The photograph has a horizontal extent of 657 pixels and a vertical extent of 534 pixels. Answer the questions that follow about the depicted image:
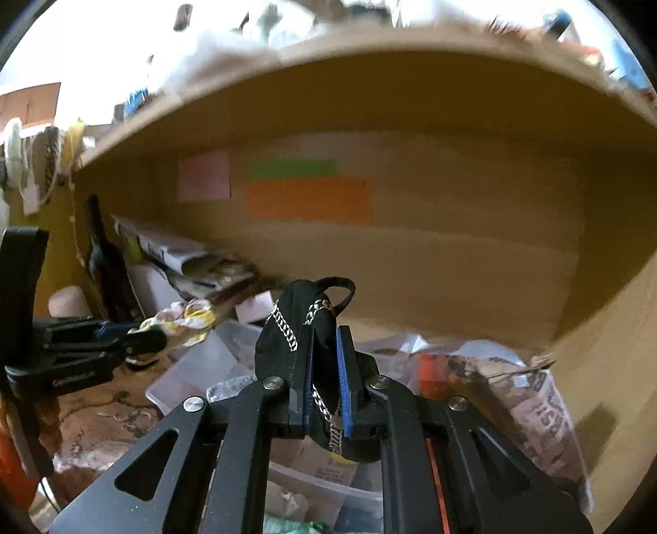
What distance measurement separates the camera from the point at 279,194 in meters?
0.366

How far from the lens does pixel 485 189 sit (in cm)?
25.2

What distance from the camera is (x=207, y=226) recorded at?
17.45 inches

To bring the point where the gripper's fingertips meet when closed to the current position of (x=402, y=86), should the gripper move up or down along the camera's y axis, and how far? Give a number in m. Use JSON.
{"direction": "up", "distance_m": 0.162}

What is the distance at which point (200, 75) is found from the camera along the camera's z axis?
0.357 ft

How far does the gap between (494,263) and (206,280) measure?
405mm

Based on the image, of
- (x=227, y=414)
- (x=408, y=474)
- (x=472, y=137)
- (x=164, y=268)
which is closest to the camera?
(x=408, y=474)

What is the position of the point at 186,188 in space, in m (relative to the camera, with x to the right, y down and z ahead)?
(-0.268, -0.165, 0.432)

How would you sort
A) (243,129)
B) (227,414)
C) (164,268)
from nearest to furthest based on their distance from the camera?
(227,414), (243,129), (164,268)

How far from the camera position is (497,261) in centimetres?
27.6

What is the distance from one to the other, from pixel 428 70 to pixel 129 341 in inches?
10.46

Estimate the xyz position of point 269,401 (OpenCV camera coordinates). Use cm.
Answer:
(-1.6, 4.1, 7.1)

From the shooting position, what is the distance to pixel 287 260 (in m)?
0.401

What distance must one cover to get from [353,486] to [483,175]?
0.373 meters

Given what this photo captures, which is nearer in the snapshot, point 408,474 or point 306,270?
point 408,474

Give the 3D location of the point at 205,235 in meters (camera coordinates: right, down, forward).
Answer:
(-0.225, -0.071, 0.453)

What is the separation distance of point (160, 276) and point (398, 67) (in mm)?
388

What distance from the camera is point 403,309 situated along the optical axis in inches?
13.95

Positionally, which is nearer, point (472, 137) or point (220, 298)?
point (472, 137)

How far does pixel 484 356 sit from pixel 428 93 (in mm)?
364

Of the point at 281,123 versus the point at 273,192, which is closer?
the point at 281,123

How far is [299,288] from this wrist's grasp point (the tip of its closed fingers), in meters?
0.040

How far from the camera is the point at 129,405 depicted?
0.243 meters

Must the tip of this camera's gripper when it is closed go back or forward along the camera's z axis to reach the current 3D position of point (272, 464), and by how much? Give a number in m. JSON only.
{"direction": "forward", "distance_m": 0.020}

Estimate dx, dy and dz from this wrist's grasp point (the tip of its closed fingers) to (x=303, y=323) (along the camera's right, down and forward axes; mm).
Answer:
(-11, -8, 9)

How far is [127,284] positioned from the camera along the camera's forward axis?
0.993 feet

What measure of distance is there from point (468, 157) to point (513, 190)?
7.2cm
